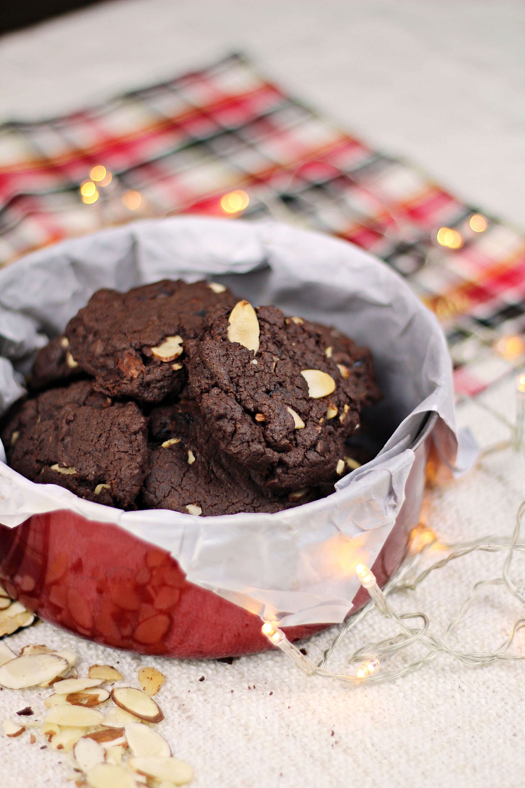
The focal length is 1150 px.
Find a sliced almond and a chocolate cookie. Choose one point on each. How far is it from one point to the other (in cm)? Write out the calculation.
Sliced almond: at (75, 716), depth ≈ 38.1 cm
Chocolate cookie: at (275, 397), depth ≈ 39.0 cm
Gap across the image ≈ 12.5 cm
Depth gap = 39.0 - 38.1 = 0.9 cm
Distance = √(gap across the image² + depth gap²) = √(12.5² + 0.9²) = 12.5 cm
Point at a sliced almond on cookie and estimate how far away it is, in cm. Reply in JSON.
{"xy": [244, 325], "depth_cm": 40.1}
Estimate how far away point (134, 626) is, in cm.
38.8
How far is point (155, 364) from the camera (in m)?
0.403
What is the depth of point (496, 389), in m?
0.526
